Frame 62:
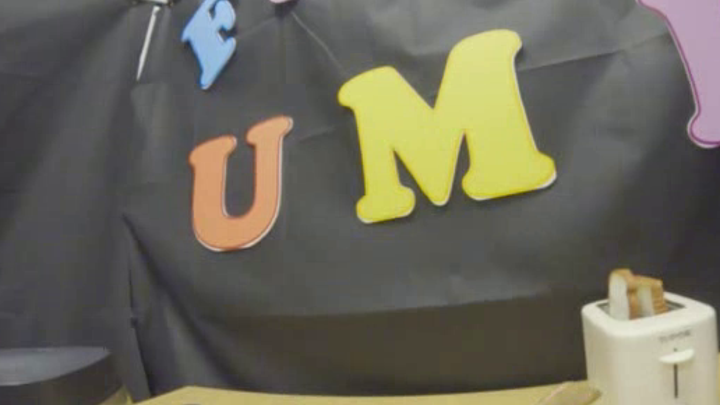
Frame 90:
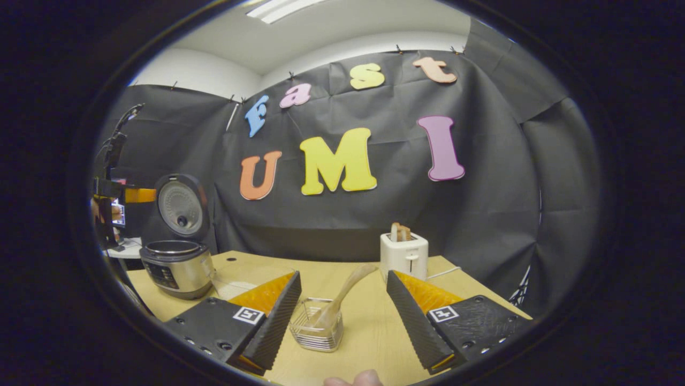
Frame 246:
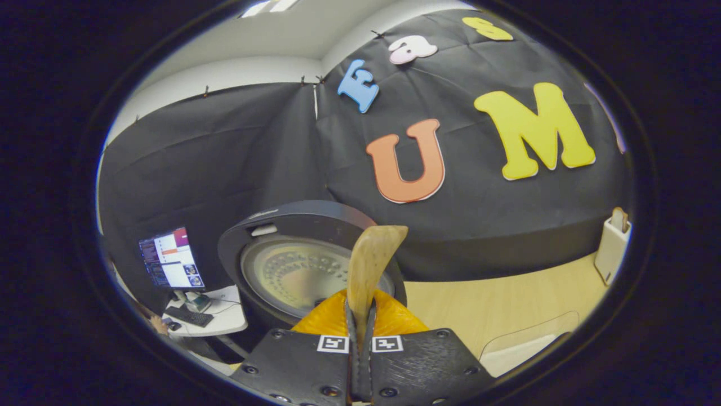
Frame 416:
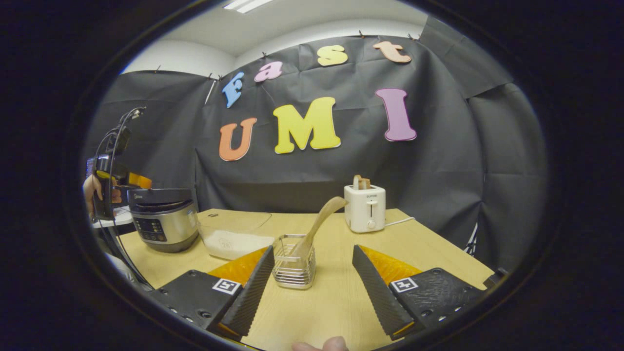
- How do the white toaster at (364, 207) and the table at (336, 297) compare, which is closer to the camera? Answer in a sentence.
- Comparing the white toaster at (364, 207) with the table at (336, 297), the nearer to the camera is the table.
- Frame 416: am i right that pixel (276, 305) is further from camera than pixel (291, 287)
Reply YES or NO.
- NO
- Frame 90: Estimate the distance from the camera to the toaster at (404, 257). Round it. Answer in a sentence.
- The toaster at (404, 257) has a depth from the camera of 44cm.
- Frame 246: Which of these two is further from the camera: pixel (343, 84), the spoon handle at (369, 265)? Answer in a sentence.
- Measured from the camera, the farther of pixel (343, 84) and the spoon handle at (369, 265) is pixel (343, 84).
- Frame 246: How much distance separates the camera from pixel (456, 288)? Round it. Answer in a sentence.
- Judging by eye, pixel (456, 288) is 48cm from the camera.
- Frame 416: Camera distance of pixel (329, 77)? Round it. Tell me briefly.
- The depth of pixel (329, 77) is 66cm.
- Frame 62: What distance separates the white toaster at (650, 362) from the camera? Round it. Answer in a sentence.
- The range from the camera to the white toaster at (650, 362) is 36cm.
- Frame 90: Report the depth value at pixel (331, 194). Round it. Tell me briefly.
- Measured from the camera, pixel (331, 194) is 74cm away.
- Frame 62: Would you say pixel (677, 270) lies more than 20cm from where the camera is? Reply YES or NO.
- YES
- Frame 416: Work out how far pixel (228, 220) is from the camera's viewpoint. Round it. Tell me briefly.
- The camera sees pixel (228, 220) at a depth of 71cm.
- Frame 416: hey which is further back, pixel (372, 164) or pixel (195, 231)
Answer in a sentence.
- Ranking pixel (372, 164) and pixel (195, 231) by depth, the farther comes out as pixel (372, 164).
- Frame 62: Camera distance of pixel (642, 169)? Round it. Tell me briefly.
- The depth of pixel (642, 169) is 54cm.
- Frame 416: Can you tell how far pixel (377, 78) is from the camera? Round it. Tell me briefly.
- Pixel (377, 78) sits 56cm from the camera.
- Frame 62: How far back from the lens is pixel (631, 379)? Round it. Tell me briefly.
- Pixel (631, 379) is at a depth of 36cm.
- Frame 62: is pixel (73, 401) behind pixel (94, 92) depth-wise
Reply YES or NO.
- NO
